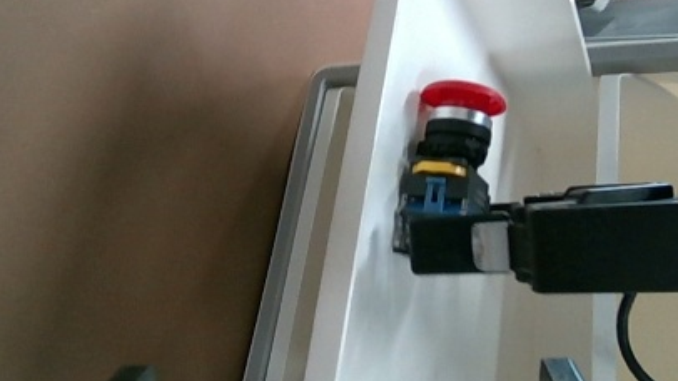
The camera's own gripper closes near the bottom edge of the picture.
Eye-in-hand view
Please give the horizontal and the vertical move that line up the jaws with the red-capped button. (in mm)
35 mm to the right and 69 mm up

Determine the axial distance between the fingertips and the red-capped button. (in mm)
121 mm

